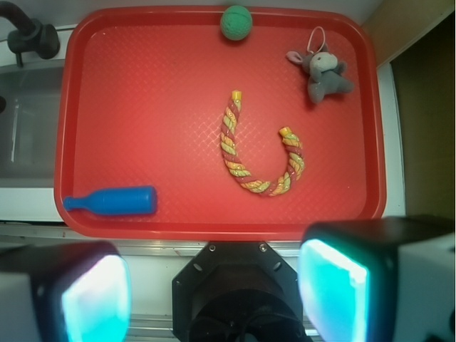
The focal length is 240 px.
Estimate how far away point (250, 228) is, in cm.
27.5
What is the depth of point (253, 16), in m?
0.292
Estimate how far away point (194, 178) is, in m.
0.289
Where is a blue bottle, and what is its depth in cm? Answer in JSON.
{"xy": [138, 199], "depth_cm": 26.0}
